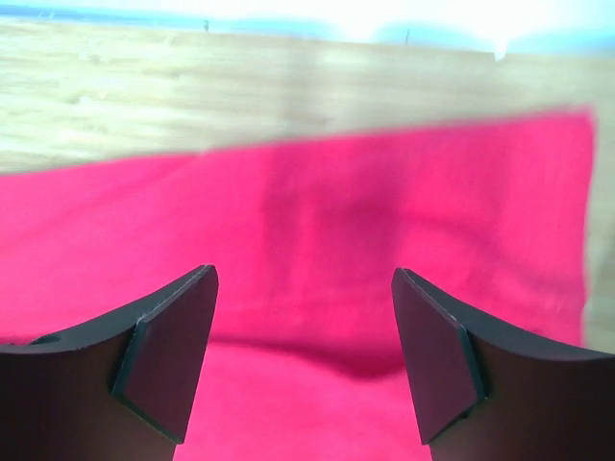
From the camera, how far is the spot at pixel [45, 230]? Give it in inches. Reply in plain English.
Answer: It's roughly 9.7 in from the lens.
i need the depth for the spot at pixel [49, 253]
Give it in inches. Reply in plain English.
Answer: It's 9.7 in away.
If you measured straight from the spot at pixel [45, 230] to the spot at pixel [249, 217] with a ruler, what would you get? Give it in inches. Reply in plain English.
Answer: Around 5.6 in, point to point.
Please report the distance between the lens and the spot at pixel [249, 217]. Give it in inches. Reply in plain English.
Answer: Looks like 8.8 in.
